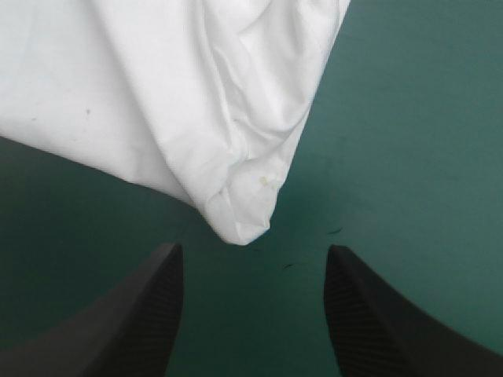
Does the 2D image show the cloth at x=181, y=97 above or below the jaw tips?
above
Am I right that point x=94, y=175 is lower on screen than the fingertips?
no
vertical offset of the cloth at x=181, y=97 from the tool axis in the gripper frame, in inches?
1.5 inches up
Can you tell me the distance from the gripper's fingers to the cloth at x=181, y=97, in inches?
4.4 inches
